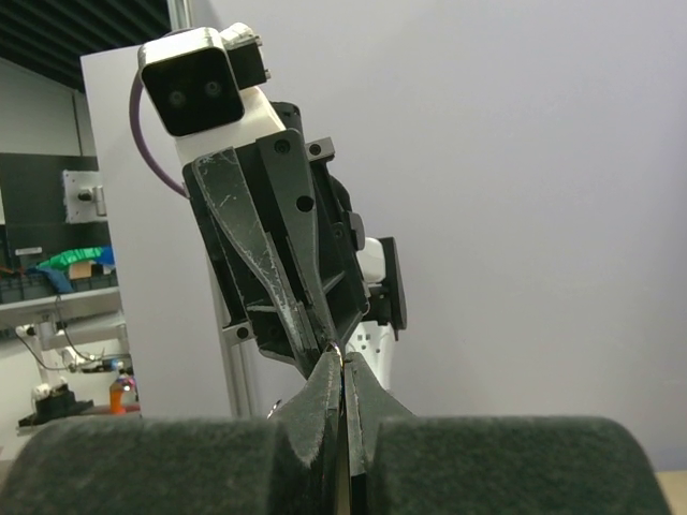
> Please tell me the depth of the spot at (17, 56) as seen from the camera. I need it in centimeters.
approximately 359.9 cm
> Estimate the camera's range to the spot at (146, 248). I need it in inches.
approximately 40.3 in
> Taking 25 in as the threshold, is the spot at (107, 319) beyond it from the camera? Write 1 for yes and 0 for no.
1
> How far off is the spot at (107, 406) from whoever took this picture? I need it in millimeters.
approximately 1531 mm
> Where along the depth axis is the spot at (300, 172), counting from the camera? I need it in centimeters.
approximately 22.3 cm
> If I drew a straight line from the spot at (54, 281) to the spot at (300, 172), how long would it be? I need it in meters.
approximately 3.595 m
